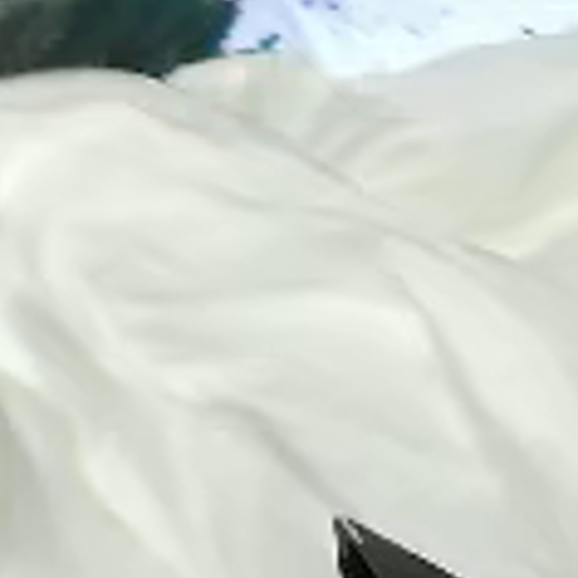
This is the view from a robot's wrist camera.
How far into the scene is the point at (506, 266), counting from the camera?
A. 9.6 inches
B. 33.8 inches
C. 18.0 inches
C
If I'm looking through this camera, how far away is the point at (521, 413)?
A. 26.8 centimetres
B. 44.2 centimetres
B
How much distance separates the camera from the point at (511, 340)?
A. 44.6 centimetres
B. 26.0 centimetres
A
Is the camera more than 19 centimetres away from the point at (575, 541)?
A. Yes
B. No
A
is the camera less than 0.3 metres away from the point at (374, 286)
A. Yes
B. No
B
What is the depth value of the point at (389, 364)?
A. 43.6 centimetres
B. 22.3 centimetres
A
